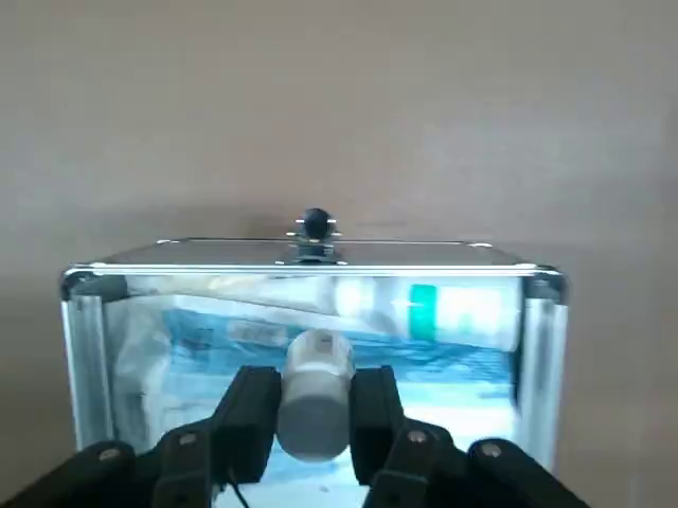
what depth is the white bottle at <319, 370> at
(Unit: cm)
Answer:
It's 13.0 centimeters away.
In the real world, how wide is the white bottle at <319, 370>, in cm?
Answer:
roughly 2.0 centimeters
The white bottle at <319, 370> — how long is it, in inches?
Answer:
Around 1.8 inches long.
